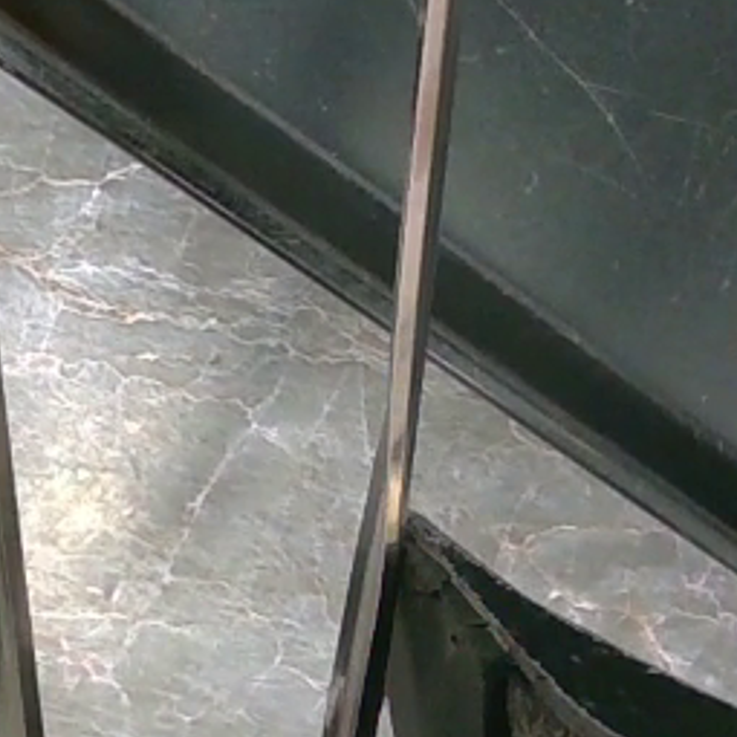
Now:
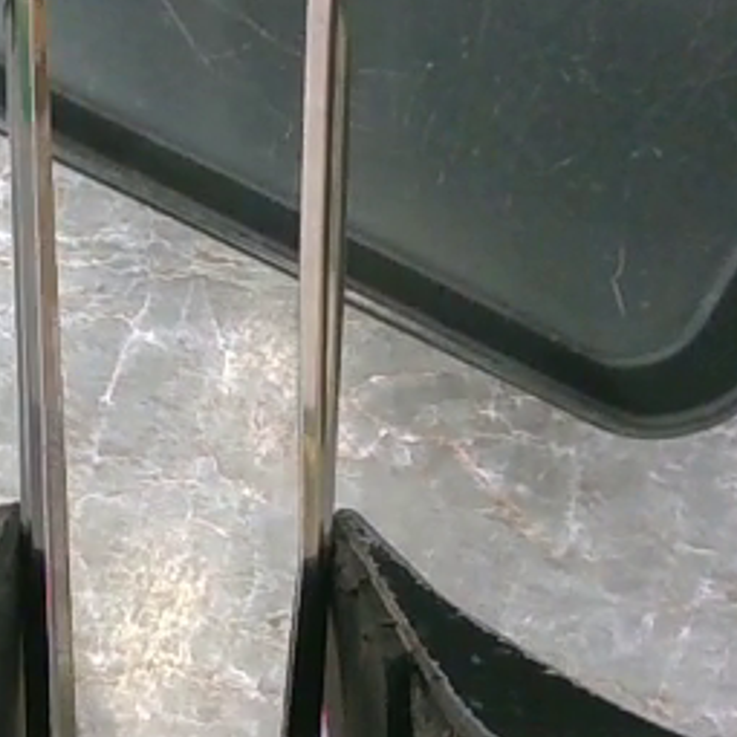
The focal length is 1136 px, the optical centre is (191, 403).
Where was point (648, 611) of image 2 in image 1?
out of view
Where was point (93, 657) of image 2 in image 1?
out of view
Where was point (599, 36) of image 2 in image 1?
out of view
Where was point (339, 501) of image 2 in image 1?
hidden
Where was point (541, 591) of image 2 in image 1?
out of view
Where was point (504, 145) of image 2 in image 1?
out of view
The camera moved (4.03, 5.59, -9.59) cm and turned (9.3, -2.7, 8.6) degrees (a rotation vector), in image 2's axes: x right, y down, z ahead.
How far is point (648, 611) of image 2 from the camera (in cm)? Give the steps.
Match in image 1: out of view, so can't triangulate
Depth: about 33.4 cm
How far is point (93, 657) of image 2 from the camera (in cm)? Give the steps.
Match in image 1: out of view, so can't triangulate
Depth: about 33.0 cm
